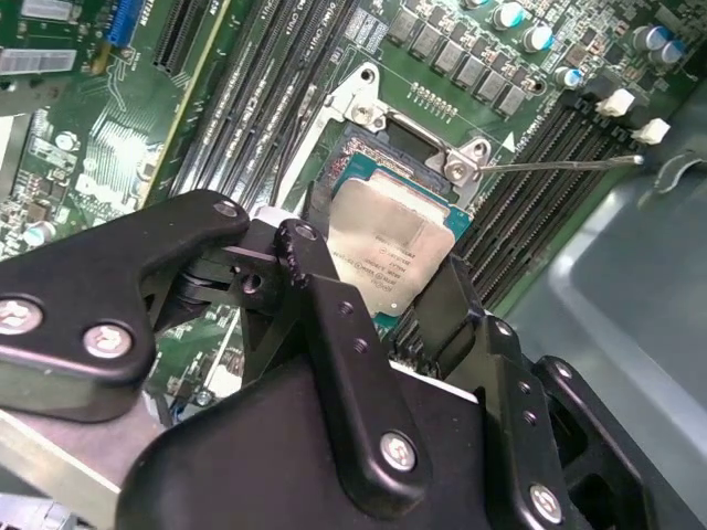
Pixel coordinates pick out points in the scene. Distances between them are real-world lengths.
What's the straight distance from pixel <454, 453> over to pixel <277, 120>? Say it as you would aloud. fourteen centimetres
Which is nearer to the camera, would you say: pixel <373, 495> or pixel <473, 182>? pixel <373, 495>
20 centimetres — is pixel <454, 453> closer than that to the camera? yes
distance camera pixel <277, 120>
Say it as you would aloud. eighteen centimetres
